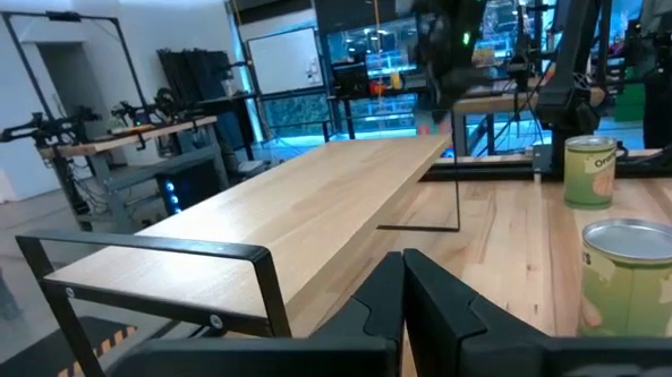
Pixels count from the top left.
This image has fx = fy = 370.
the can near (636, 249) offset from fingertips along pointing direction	14.4 centimetres
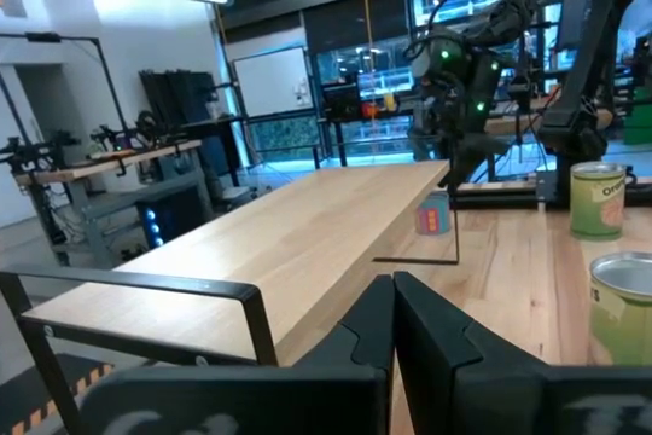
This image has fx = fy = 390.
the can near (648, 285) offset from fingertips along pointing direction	14.3 centimetres
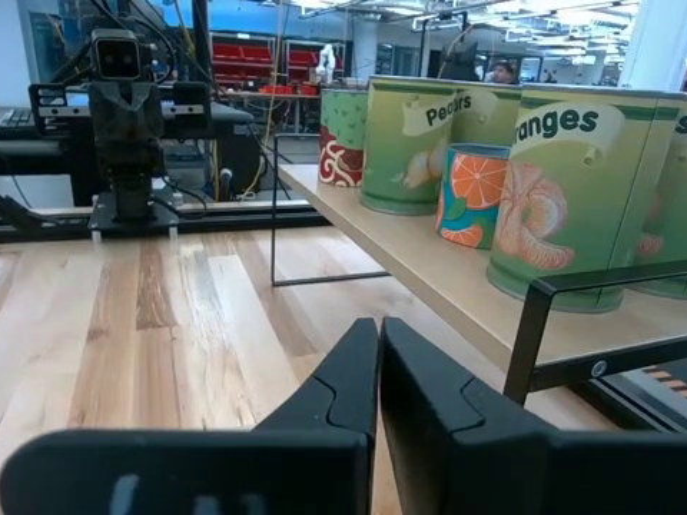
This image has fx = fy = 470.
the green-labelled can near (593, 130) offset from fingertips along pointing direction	11.5 centimetres
